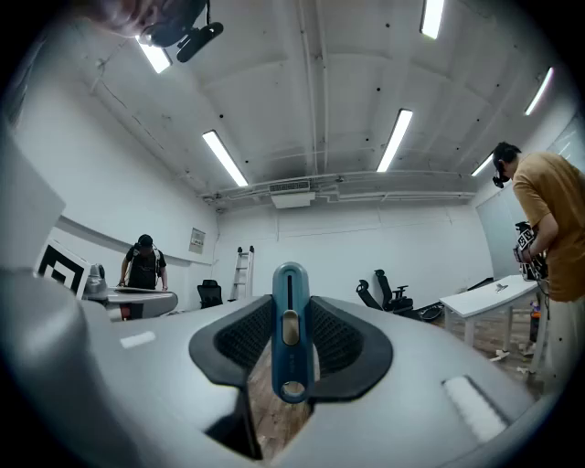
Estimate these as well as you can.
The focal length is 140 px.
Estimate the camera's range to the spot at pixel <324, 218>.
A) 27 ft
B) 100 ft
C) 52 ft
A
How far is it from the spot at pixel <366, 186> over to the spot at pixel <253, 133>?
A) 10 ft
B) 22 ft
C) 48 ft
B
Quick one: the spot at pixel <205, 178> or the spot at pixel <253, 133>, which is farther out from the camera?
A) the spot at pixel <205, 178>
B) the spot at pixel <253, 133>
A
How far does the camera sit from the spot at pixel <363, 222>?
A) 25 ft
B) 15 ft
A
